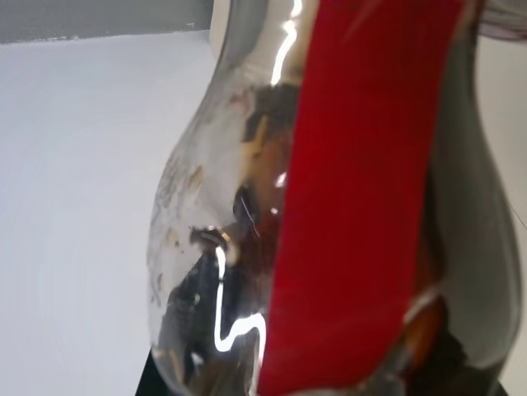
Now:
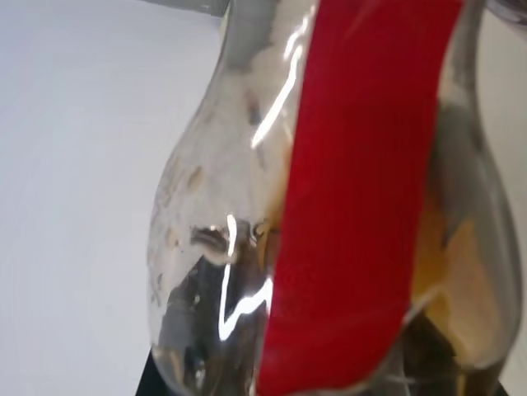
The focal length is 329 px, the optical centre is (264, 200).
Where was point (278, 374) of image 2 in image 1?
on the gripper
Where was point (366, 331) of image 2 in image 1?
on the gripper
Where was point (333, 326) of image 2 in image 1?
on the gripper
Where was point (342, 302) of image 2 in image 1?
on the gripper
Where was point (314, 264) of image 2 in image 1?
on the gripper
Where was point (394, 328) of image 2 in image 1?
on the gripper
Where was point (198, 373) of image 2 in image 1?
moved
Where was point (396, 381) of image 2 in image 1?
on the gripper
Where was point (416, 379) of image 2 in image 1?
on the gripper
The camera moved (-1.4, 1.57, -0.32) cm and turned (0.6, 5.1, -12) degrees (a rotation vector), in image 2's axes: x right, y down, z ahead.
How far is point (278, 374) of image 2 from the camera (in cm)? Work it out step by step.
Same point in image 1: it moves with the camera, so can't triangulate
Estimated depth ~ 5.3 cm
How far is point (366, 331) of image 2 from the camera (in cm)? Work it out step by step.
Same point in image 1: it moves with the camera, so can't triangulate
Estimated depth ~ 5.7 cm
